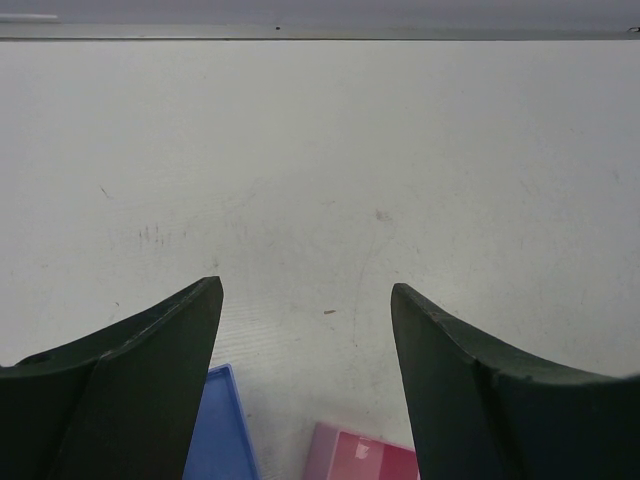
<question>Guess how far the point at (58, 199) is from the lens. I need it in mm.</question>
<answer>About 380 millimeters from the camera.</answer>
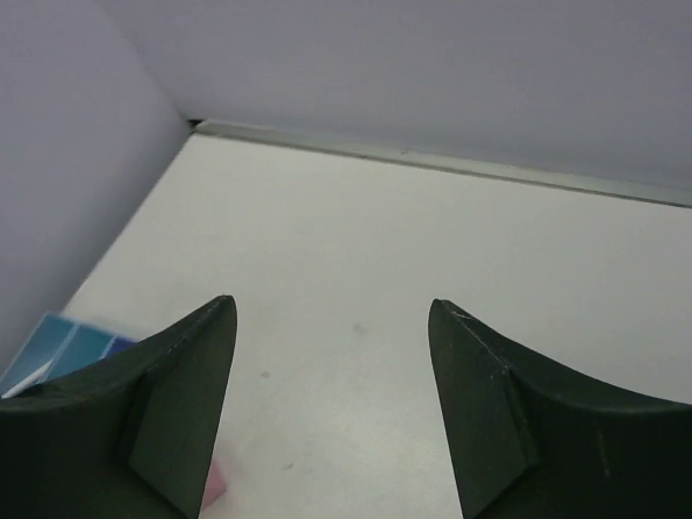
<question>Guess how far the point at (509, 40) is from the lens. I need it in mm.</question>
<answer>About 483 millimeters from the camera.</answer>
